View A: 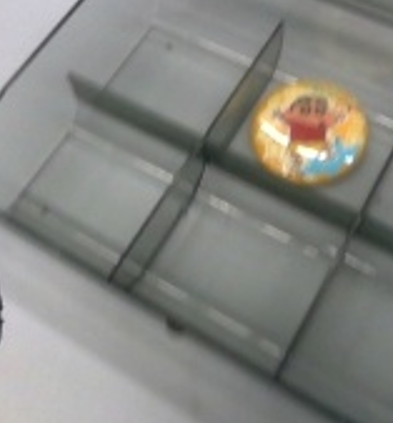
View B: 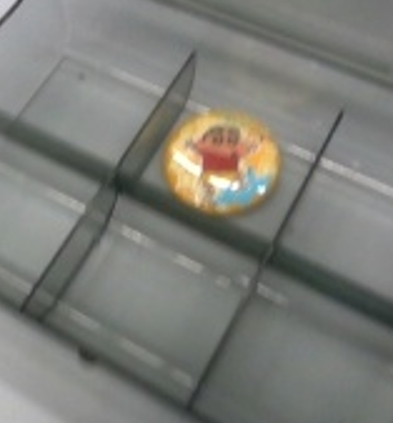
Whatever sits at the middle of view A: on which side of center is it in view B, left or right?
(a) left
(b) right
(a) left
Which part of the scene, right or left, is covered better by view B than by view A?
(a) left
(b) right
(b) right
